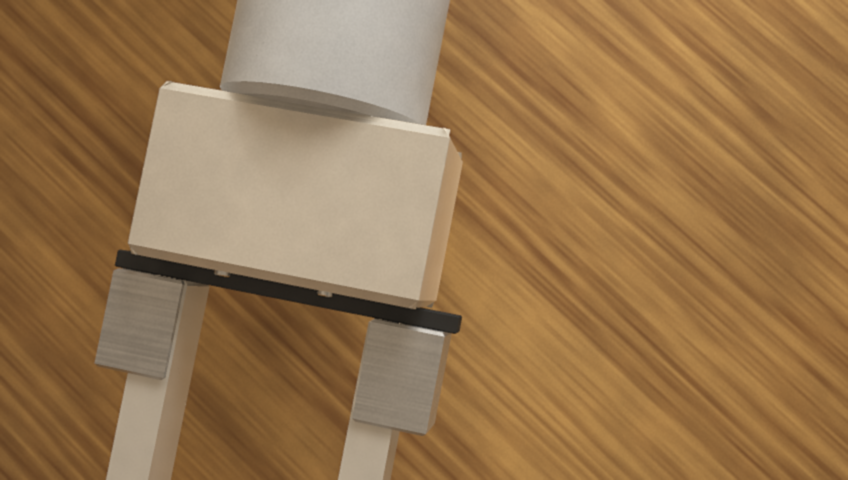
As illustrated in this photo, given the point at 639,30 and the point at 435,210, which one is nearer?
the point at 435,210

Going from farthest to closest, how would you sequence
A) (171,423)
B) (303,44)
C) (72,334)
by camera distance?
1. (72,334)
2. (171,423)
3. (303,44)

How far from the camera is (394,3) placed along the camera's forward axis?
0.29 metres

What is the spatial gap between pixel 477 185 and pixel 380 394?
19.0 cm

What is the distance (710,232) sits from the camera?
0.46m

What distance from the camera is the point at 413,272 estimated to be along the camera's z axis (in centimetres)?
28.2

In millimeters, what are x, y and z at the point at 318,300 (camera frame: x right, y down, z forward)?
(-34, 20, 304)

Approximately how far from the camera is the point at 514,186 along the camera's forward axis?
46.3 centimetres

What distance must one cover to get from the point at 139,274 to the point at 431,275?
0.315 feet

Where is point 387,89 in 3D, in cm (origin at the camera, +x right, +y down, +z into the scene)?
(-1.1, -4.6, 28.8)

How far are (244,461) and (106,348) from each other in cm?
15.5

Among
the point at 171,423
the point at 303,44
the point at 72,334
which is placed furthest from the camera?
the point at 72,334

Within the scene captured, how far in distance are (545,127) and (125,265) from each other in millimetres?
233

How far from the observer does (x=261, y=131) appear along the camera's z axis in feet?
0.95

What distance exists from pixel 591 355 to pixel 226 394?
17.7 centimetres

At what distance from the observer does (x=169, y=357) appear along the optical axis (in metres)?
0.30

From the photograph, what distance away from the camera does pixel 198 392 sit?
0.45 metres

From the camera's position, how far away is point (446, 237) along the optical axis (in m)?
0.33

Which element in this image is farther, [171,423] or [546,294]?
[546,294]

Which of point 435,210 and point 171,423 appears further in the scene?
point 171,423

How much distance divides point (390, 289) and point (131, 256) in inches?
3.68

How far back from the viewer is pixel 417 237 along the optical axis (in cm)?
28.2

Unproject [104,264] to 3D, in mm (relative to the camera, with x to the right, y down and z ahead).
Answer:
(-157, 12, 457)
